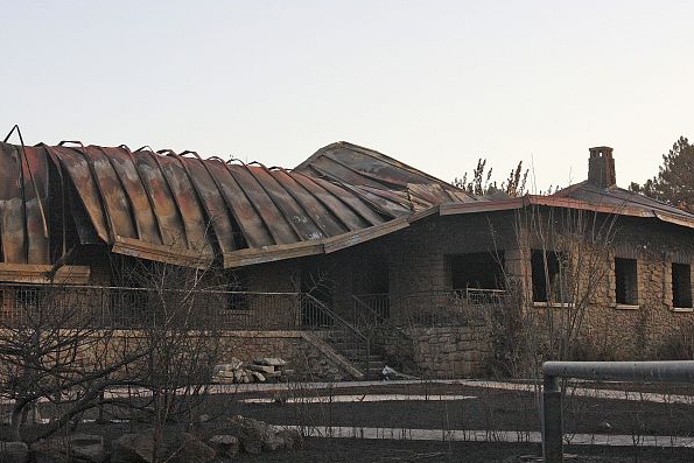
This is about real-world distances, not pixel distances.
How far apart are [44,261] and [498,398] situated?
1146 cm

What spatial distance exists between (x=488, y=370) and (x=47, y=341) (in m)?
15.7

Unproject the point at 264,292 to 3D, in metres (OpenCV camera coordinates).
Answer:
(-2.01, 1.47, 25.86)

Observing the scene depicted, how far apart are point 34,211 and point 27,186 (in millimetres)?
846

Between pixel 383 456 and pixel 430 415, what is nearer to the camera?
pixel 383 456

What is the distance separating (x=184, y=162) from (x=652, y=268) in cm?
1264

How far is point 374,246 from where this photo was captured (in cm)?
2860

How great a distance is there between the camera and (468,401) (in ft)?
53.6

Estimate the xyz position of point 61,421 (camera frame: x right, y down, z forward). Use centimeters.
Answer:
(-242, 161, 902)

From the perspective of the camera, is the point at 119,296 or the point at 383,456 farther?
the point at 119,296

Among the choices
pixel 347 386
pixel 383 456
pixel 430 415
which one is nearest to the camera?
pixel 383 456

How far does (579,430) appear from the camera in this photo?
39.0ft

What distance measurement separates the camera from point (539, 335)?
50.4 feet

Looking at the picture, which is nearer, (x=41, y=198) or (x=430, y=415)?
(x=430, y=415)

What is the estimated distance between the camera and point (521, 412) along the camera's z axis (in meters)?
14.1

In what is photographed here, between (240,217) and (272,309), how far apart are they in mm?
2490

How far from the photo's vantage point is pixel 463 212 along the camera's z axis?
25718 mm

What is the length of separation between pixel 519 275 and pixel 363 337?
12.8 ft

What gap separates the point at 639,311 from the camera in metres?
27.5

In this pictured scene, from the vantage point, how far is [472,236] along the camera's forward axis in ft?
85.8

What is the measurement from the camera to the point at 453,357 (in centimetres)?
2390

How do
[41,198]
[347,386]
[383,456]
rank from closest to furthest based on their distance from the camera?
1. [383,456]
2. [347,386]
3. [41,198]

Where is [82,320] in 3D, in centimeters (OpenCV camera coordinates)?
(-296, 99, 1187)
